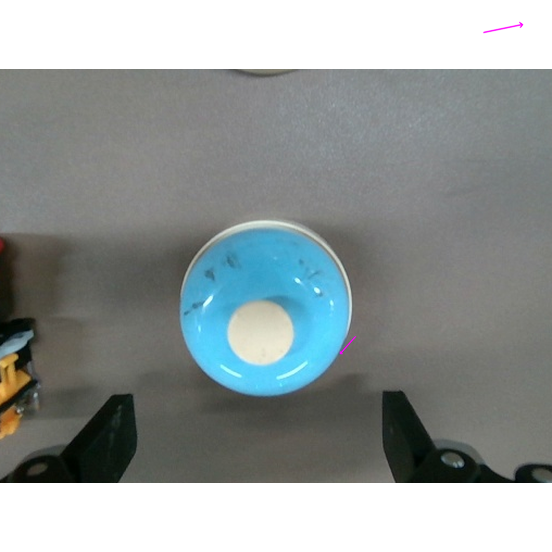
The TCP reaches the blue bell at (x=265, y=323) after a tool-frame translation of 0.004 m to the right, 0.041 m up and 0.033 m back.
